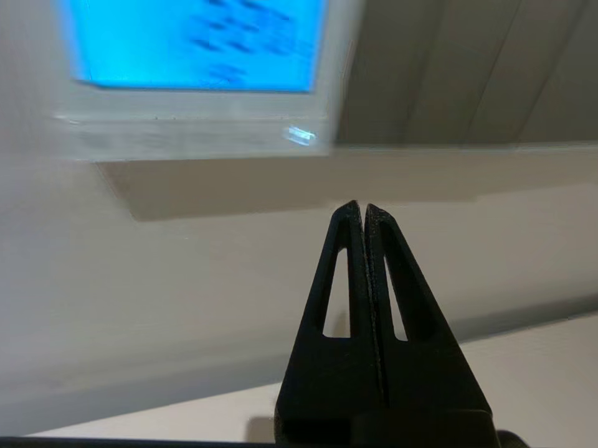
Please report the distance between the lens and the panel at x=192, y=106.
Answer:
131 millimeters
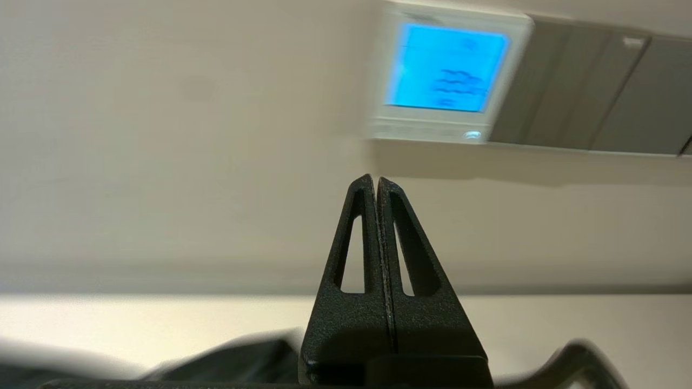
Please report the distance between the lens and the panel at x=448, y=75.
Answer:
224 millimeters
